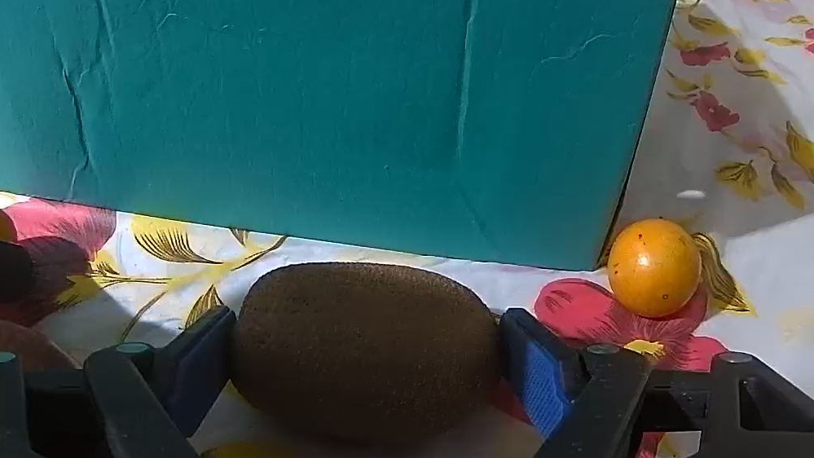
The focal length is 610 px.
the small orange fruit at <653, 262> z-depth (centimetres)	16
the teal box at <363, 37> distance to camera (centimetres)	15
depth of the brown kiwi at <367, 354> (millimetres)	117
